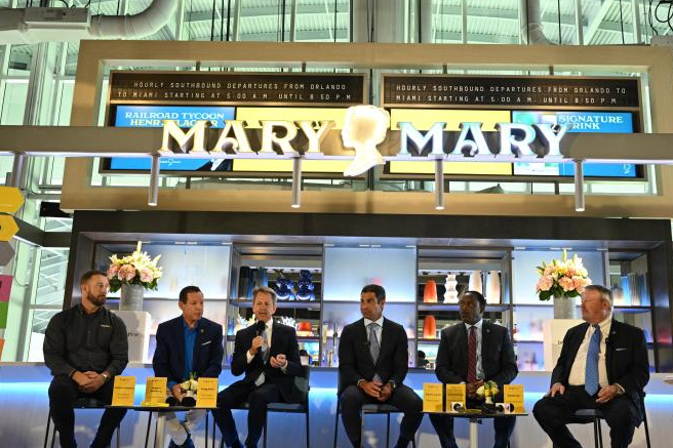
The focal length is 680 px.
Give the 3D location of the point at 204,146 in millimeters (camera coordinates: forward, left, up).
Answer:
(4184, 795, 470)

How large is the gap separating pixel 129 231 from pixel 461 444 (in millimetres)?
3712

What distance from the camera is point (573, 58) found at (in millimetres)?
6676

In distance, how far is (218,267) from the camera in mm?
7116

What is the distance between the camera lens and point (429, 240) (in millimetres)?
6642

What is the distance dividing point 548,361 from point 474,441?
2.14 meters

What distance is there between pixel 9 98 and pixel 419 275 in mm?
8334

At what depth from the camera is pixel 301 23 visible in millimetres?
12775

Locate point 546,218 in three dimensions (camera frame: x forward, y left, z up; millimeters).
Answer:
(6526, -2053, 50)

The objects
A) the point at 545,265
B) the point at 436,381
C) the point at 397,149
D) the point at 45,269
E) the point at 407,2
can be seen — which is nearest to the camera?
the point at 397,149

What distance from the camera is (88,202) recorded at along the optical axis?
21.7 ft

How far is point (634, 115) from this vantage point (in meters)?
6.42

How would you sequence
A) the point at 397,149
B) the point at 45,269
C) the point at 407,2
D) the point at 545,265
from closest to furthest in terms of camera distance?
the point at 397,149 < the point at 545,265 < the point at 407,2 < the point at 45,269

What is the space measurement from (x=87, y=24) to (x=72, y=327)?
425 cm

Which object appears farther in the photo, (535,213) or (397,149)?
(535,213)

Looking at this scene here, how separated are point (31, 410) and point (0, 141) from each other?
2.14 meters

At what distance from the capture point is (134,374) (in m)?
5.09

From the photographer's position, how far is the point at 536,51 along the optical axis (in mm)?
6700

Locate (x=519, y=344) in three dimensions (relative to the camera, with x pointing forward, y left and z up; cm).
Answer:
(669, -185, -122)

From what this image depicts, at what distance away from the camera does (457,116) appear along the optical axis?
6.52 metres

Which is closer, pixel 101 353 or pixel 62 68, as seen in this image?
pixel 101 353

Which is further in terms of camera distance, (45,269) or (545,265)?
(45,269)

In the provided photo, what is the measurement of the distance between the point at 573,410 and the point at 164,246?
4671mm
